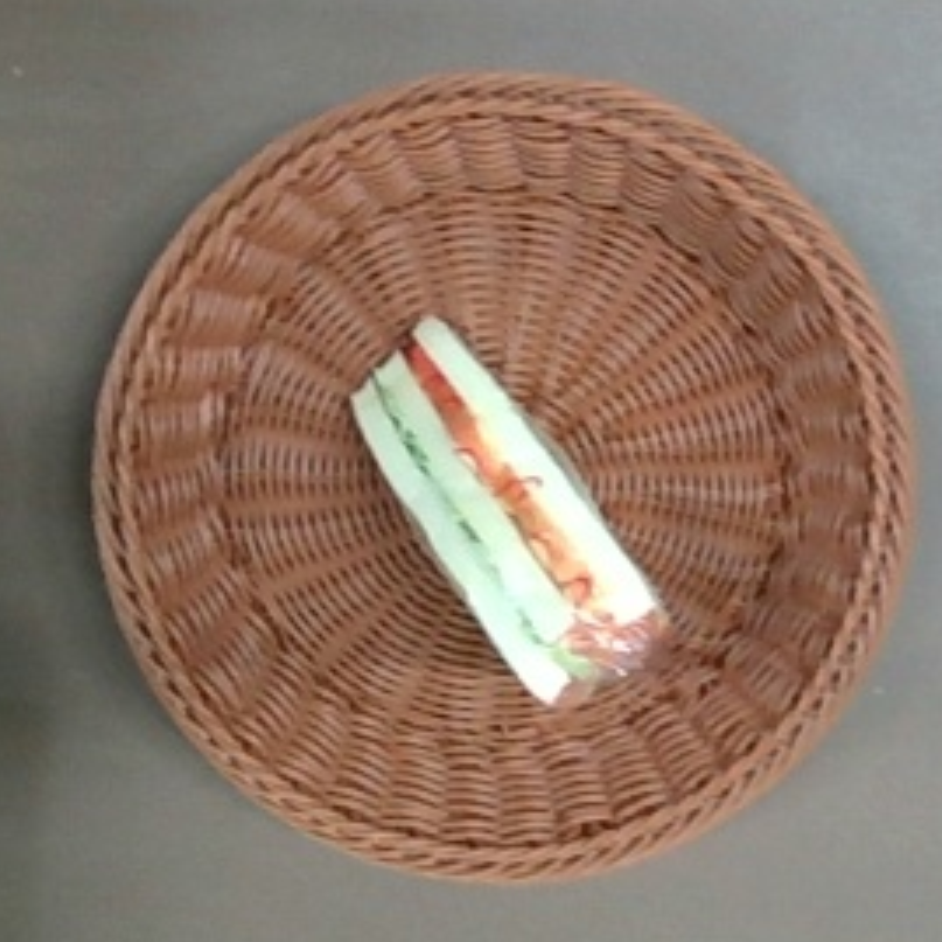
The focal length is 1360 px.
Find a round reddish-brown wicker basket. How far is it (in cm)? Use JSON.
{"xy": [667, 306], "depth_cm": 52.0}
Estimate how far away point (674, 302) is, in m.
0.520
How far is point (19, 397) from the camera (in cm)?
53.3
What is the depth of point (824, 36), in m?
0.515
